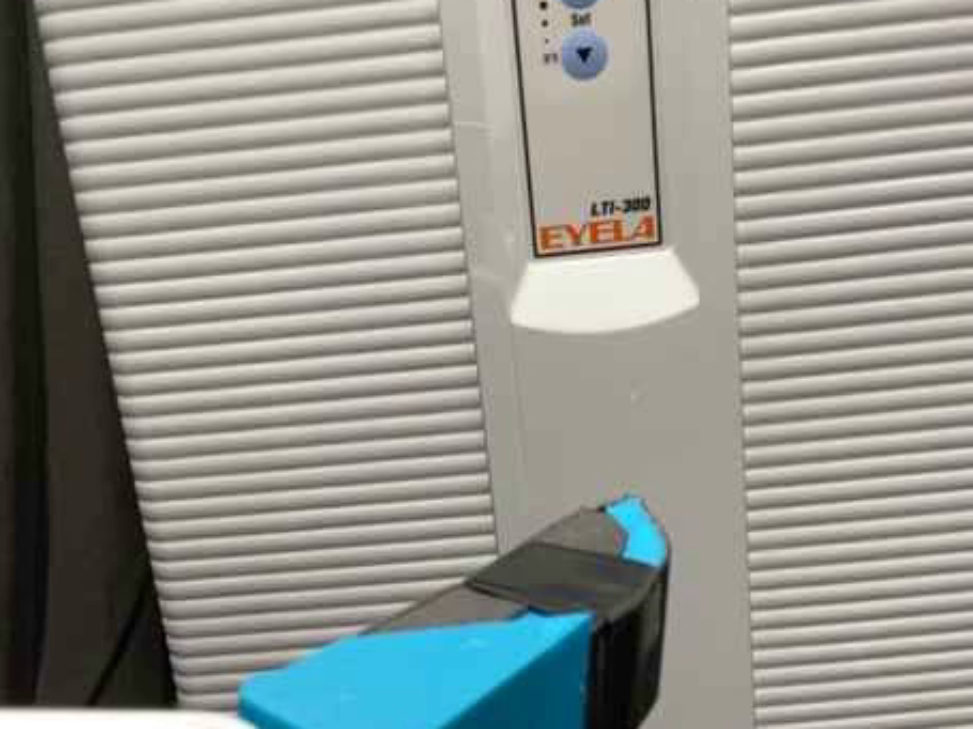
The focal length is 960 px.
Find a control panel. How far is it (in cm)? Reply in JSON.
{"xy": [589, 157], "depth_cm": 29.6}
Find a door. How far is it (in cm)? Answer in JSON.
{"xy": [922, 394], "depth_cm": 30.8}
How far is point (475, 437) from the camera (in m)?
0.316
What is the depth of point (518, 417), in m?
0.313
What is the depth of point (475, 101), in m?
0.291
